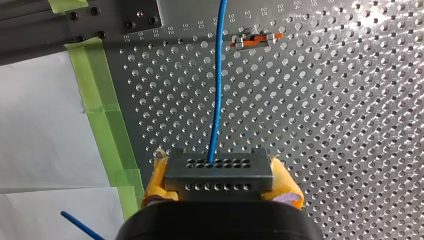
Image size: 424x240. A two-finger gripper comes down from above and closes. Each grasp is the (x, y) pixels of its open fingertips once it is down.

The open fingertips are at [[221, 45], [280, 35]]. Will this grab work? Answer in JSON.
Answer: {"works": true}

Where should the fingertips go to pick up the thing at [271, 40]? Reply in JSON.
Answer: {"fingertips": [[249, 21], [252, 57]]}

